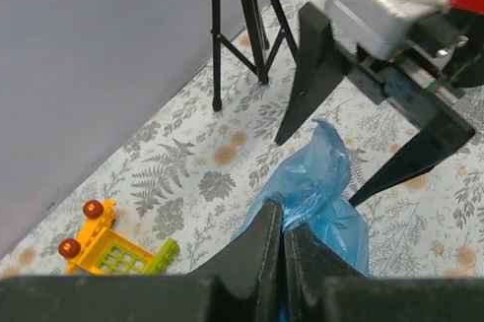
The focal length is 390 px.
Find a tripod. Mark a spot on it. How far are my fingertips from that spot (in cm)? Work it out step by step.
Where the fingertips would meet: at (282, 209), depth ≈ 14.9 cm
Tripod: at (261, 66), depth ≈ 70.6 cm
Ahead = object depth - fingertip depth = 70.6 - 14.9 = 55.7 cm
Right of the fingertips ≈ -4.3 cm
Down from the fingertips ≈ -19.4 cm
Straight-line distance = √(ahead² + right² + down²) = √(55.7² + (-4.3)² + (-19.4)²) = 59.1 cm
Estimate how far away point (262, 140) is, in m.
0.682
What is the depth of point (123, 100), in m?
0.689
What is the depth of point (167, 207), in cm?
63.3
